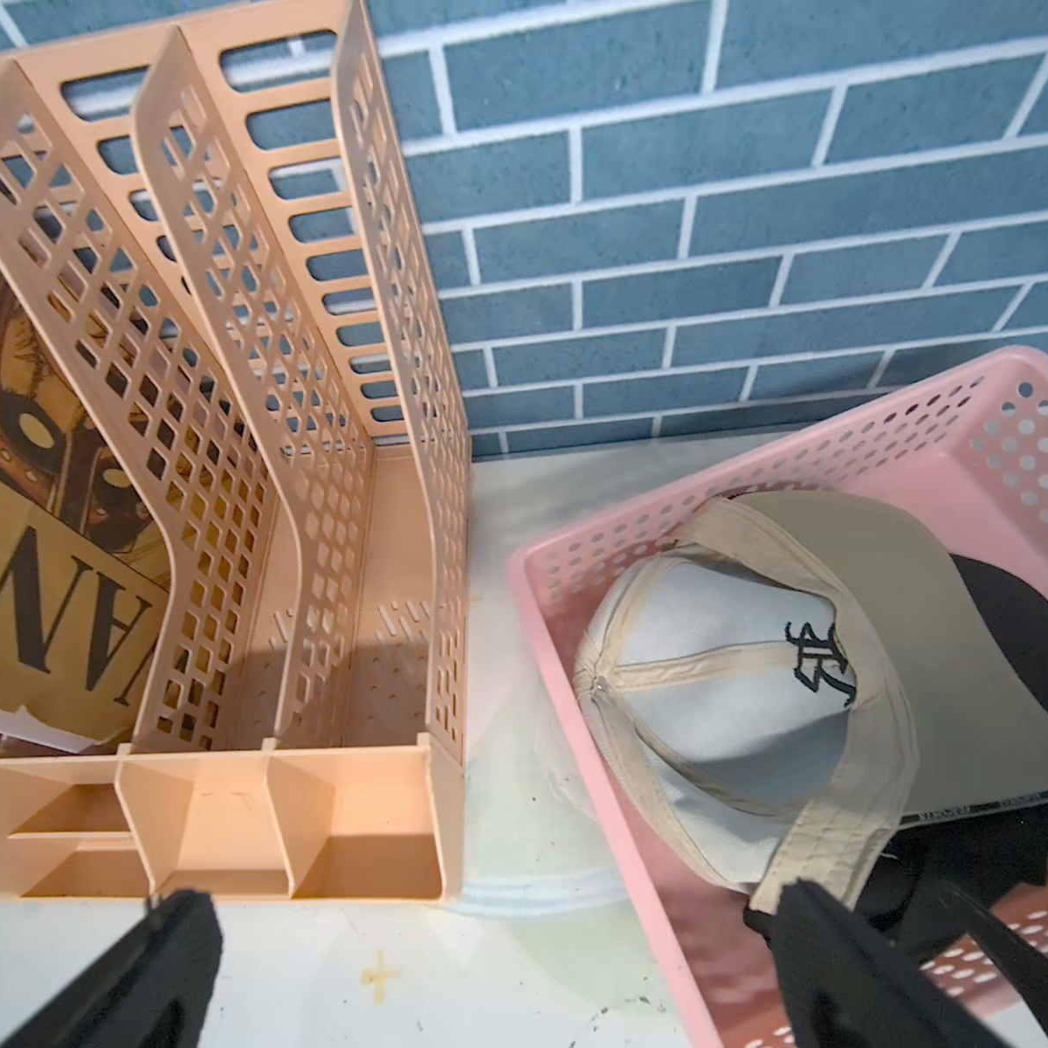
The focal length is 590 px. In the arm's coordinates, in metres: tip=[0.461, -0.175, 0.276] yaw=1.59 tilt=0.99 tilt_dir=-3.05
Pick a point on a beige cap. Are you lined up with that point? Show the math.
Beige cap: at (719, 691)
Going straight down, the gripper lands at: (548, 911)
Gap right in the image ≈ 0.097 m
Gap up in the image ≈ 0.094 m
Image right, in the arm's axes = (cos(yaw), sin(yaw)) = (cos(1.59), sin(1.59)) = (-0.019, 1.000)
Image up, in the arm's axes = (-sin(yaw), cos(yaw)) = (-1.000, -0.019)
Move = gap right · image right + gap up · image up = 0.097 · (-0.019, 1.000) + 0.094 · (-1.000, -0.019) = (-0.096, 0.095) m
New position = tip + move = (0.461, -0.175) + (-0.096, 0.095) = (0.365, -0.080) m
Distance to move = √((-0.096)² + 0.095²) = 0.135 m
Lined up (within 0.02 m)? 0.135 ≥ 0.02, so no
